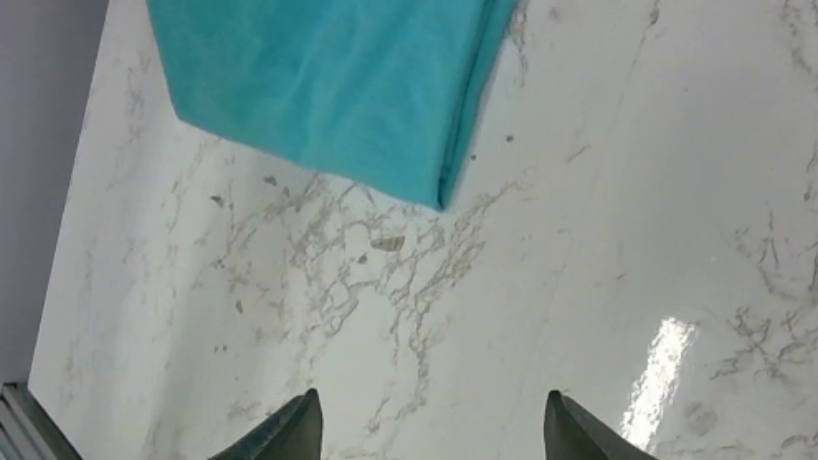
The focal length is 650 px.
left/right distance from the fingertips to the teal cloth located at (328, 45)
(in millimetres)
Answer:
left by 59 millimetres
